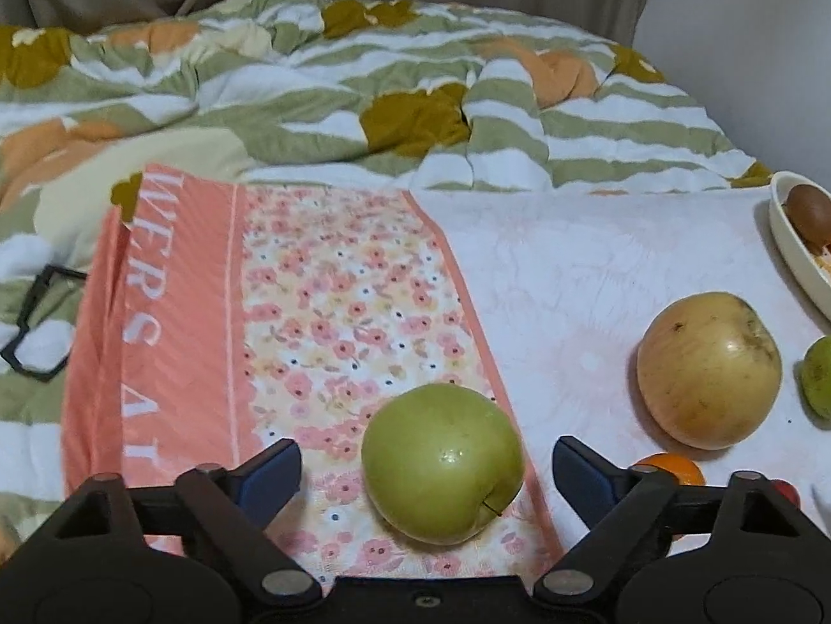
> How far off is the bowl from whoever took this picture (cm)? No need to be exact. Tell me briefly.
25 centimetres.
> For the apple, is its width over 10 centimetres?
No.
